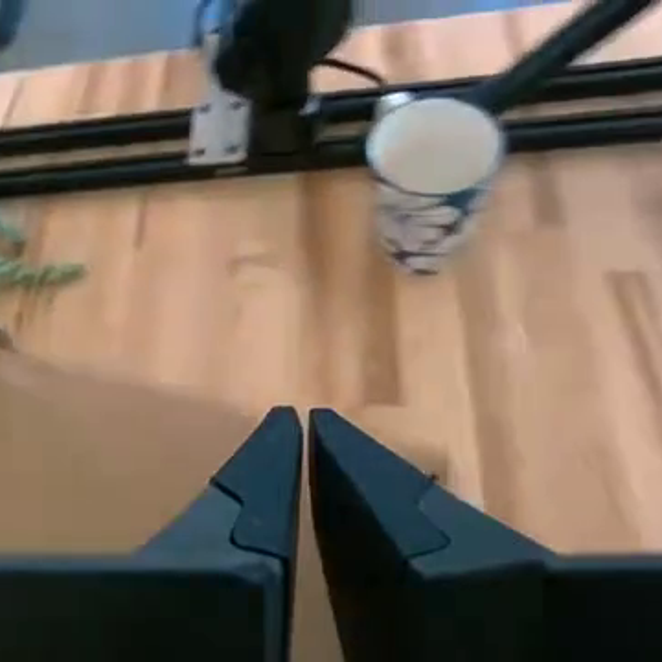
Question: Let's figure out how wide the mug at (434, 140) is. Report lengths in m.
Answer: Around 0.074 meters.

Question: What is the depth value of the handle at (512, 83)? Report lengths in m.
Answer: Around 0.431 meters.

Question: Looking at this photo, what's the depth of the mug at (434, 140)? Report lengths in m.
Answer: Around 0.376 meters.

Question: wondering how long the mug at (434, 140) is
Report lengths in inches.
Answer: Around 4.4 inches.

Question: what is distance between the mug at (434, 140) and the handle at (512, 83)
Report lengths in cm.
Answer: Around 10.9 centimeters.

